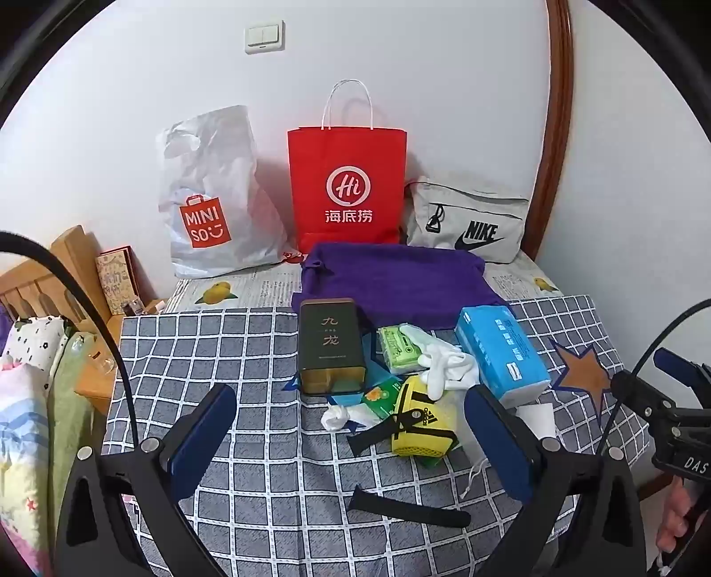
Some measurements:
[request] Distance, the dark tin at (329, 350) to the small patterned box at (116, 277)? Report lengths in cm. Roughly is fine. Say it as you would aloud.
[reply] Seventy-eight centimetres.
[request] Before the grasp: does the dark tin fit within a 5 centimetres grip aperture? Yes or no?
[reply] No.
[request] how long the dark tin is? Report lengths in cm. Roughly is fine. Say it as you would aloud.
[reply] Thirteen centimetres.
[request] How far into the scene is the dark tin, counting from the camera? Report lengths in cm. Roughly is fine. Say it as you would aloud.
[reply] Thirty-two centimetres.
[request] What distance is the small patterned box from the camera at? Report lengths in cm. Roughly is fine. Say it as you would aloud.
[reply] Sixty-one centimetres.
